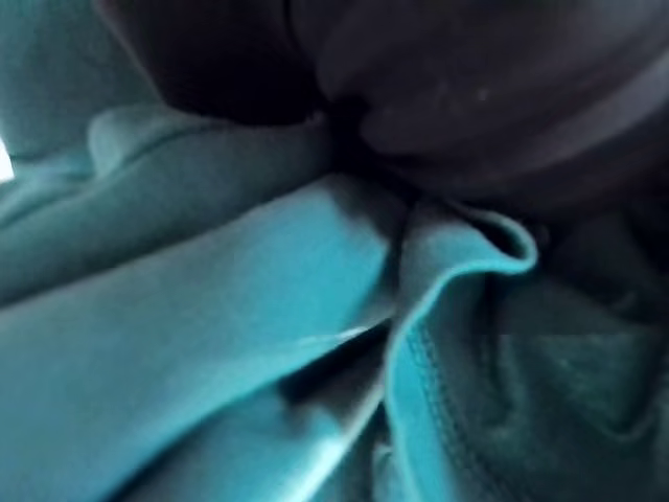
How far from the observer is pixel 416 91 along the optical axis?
58mm

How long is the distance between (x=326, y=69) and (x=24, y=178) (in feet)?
0.227

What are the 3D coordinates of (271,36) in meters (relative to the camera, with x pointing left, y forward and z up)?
(0.014, 0.064, 0.045)

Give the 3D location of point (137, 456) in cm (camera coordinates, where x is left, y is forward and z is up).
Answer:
(3.0, 4.7, -2.9)

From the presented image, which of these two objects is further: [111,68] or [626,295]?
[111,68]

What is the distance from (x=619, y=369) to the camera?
0.065m

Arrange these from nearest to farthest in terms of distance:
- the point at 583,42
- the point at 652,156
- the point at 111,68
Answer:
1. the point at 583,42
2. the point at 652,156
3. the point at 111,68

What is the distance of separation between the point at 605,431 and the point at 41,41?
0.589 feet

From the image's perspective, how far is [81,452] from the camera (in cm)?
4.4

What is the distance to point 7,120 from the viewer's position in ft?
0.324

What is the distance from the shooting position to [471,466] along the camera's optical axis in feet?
0.206

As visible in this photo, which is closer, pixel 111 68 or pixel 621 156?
pixel 621 156

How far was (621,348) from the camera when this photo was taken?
0.210 ft

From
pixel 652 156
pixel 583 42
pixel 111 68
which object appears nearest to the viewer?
pixel 583 42

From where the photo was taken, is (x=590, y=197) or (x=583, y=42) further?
(x=590, y=197)

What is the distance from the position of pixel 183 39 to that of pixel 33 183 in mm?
43

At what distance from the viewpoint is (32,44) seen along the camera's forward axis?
9.4cm

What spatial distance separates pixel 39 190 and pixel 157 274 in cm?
3.3

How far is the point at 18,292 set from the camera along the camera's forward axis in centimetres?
5.5

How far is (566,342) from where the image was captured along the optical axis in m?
0.068

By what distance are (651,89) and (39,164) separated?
130mm

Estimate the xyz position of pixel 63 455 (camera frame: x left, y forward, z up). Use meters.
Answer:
(0.038, 0.043, -0.026)
